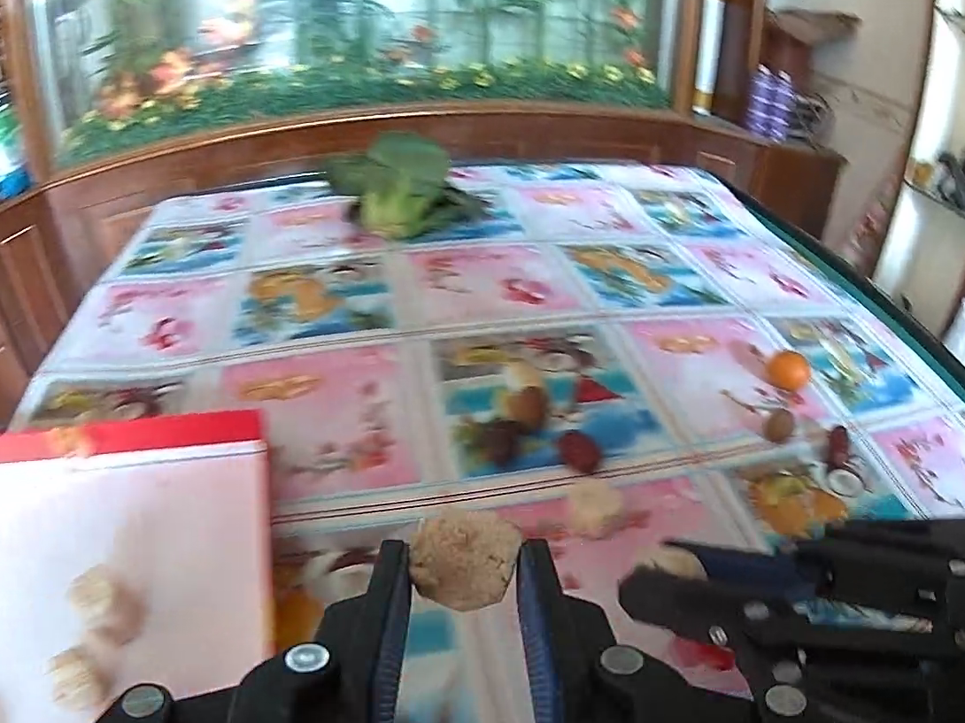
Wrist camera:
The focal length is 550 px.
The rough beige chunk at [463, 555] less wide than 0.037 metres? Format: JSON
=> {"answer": true}
